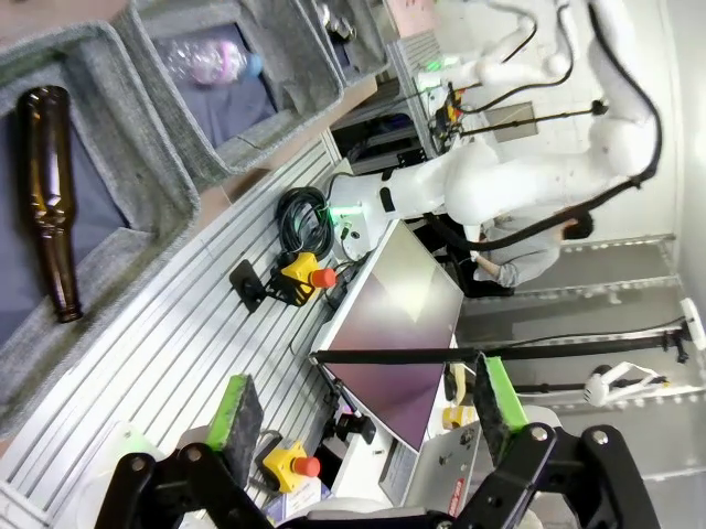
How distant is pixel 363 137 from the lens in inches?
98.13

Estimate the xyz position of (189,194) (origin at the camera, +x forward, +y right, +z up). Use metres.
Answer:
(0.339, -0.151, 0.070)

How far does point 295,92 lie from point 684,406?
311.2 cm

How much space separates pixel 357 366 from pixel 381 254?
34.5 cm

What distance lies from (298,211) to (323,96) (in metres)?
0.31

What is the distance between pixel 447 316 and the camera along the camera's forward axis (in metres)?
1.20

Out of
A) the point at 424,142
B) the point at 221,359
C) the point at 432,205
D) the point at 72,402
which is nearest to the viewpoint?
the point at 72,402

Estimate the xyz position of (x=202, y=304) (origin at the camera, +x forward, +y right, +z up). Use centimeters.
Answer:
(60.0, -24.1, -5.4)

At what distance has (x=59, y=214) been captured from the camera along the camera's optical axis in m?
0.25

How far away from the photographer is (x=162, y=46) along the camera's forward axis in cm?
38.2

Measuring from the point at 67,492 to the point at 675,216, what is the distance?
453.8cm

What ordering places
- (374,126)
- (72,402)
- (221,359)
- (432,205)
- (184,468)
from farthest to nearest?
(374,126), (432,205), (221,359), (72,402), (184,468)

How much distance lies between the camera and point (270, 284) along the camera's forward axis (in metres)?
0.74

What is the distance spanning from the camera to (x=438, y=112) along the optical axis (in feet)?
6.42

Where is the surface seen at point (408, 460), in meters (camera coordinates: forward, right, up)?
(0.969, 0.142, -0.499)

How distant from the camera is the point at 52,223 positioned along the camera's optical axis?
0.812ft

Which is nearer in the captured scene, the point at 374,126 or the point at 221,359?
the point at 221,359

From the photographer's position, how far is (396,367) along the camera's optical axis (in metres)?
0.92

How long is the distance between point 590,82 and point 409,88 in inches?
84.72

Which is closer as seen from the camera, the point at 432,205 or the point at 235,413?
the point at 235,413

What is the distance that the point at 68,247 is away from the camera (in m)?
0.26

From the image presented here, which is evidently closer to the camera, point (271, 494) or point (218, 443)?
point (218, 443)

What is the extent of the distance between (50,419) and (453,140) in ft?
7.34
